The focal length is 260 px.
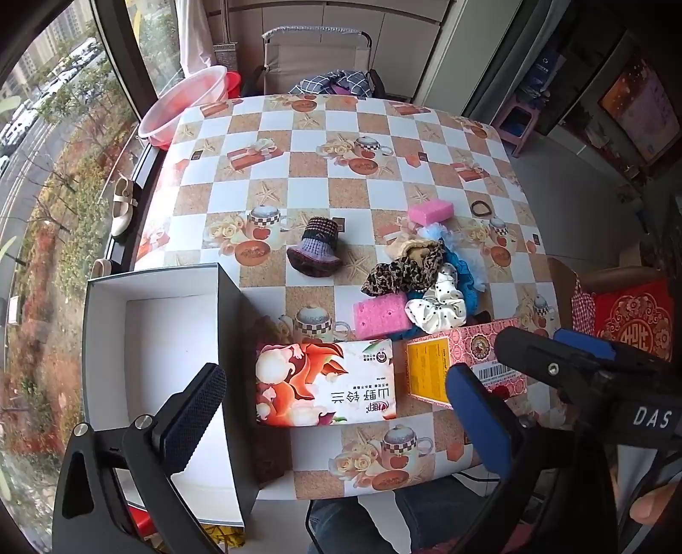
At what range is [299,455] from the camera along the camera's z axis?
11.40 inches

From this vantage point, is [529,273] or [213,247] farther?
[529,273]

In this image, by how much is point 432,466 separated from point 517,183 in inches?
24.14

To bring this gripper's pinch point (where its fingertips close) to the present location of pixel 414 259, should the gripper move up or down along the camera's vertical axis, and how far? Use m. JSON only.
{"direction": "up", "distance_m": 0.072}

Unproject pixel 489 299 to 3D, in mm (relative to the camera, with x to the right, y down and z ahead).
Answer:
(257, 14, 380)

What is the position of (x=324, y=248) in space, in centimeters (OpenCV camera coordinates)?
(-1.3, -5.4, 32.9)

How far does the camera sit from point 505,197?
17.68 inches

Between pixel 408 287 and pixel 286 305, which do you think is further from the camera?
pixel 286 305

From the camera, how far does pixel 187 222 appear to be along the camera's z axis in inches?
14.33

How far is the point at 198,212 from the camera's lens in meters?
0.370

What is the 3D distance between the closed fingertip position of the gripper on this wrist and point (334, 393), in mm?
147

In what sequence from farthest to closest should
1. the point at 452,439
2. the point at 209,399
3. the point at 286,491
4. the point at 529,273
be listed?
the point at 529,273, the point at 452,439, the point at 286,491, the point at 209,399

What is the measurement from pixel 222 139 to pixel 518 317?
641mm

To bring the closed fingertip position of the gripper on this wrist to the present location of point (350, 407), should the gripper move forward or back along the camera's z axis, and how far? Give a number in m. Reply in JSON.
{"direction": "forward", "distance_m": 0.126}

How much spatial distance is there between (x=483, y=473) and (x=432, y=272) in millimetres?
1102

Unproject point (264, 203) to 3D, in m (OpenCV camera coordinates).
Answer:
(-0.110, -0.138, 0.386)

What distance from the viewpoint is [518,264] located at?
40.8 cm

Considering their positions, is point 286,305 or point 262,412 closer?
point 262,412

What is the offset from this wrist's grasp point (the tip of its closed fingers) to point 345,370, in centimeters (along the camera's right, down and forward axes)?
(1.2, 4.9, 13.7)

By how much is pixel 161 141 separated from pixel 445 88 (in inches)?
54.42

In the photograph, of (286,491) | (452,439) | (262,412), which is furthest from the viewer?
(452,439)

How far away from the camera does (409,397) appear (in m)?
0.328

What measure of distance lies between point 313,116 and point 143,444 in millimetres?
561

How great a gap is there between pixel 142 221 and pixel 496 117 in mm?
1830

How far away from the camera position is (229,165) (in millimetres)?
399

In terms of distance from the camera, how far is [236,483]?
0.618ft

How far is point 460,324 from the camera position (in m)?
0.255
